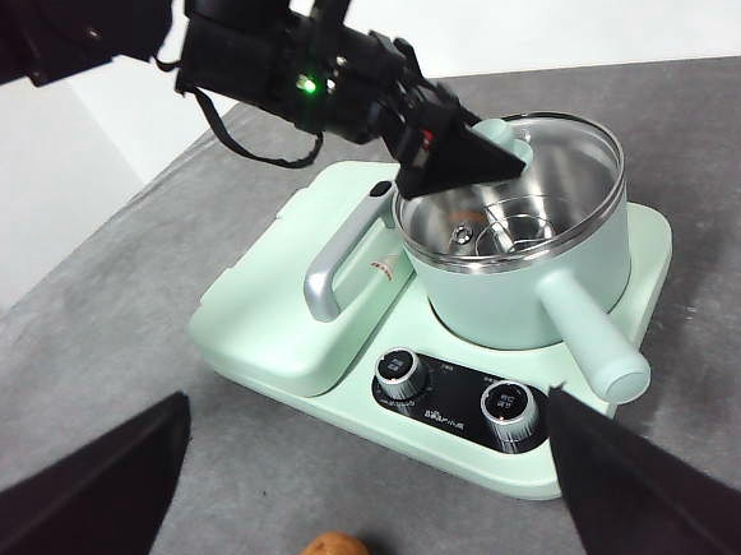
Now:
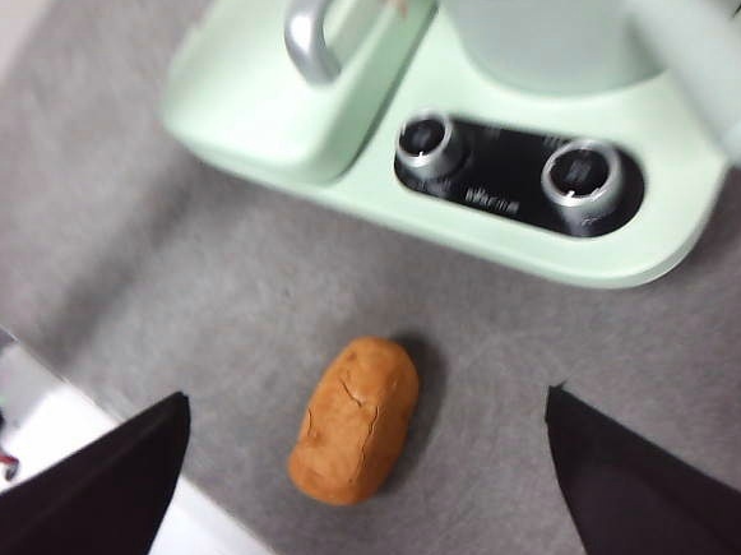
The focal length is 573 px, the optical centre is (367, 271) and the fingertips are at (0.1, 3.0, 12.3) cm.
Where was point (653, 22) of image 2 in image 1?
[552, 304]
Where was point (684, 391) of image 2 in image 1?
out of view
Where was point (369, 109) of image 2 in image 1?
[357, 341]
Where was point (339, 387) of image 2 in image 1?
out of view
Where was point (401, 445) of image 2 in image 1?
out of view
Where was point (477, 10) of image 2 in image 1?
[441, 281]
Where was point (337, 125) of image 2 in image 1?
[331, 351]
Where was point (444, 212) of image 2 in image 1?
[408, 426]
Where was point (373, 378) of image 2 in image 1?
out of view
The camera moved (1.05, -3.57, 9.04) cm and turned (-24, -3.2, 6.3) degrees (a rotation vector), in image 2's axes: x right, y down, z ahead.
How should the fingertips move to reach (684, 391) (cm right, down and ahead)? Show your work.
In image 1: out of view, so can't triangulate
Estimated depth ≈ 27.5 cm
Right of the camera = (x - centre x) × depth / focal length = (684 - 367) × 27.5 / 573 = 15.2 cm
Down from the camera = (y - centre y) × depth / focal length = (391 - 271) × 27.5 / 573 = 5.8 cm
From the fingertips = (right, down, depth) - fingertips = (15.2, 5.8, 27.5) - (0.1, 3.0, 12.3) = (15.1, 2.8, 15.2) cm
Between the fingers? no
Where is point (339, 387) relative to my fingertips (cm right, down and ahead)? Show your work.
In image 1: out of view, so can't triangulate
Estimated depth ≈ 30.9 cm
Right of the camera = (x - centre x) × depth / focal length = (339 - 367) × 30.9 / 573 = -1.5 cm
Down from the camera = (y - centre y) × depth / focal length = (387 - 271) × 30.9 / 573 = 6.3 cm
From the fingertips = (right, down, depth) - fingertips = (-1.5, 6.3, 30.9) - (0.1, 3.0, 12.3) = (-1.6, 3.3, 18.6) cm
Between the fingers? no
